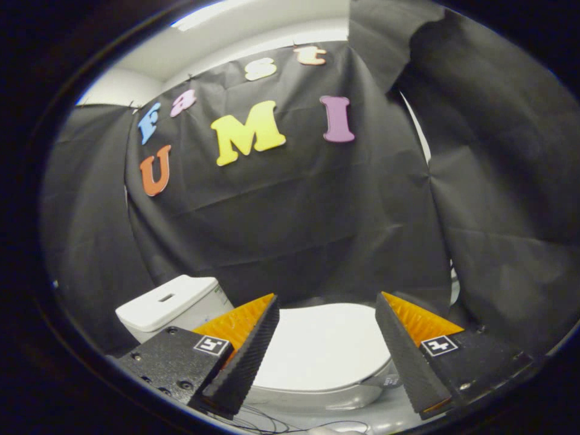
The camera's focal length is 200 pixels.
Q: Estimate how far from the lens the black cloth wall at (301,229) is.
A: Roughly 1027mm
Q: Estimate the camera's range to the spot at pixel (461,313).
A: Roughly 587mm
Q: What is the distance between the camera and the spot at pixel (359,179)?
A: Roughly 942mm
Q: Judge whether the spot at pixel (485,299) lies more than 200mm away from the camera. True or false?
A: True
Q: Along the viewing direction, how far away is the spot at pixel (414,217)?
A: Roughly 853mm
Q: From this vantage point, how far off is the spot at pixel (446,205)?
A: Roughly 670mm
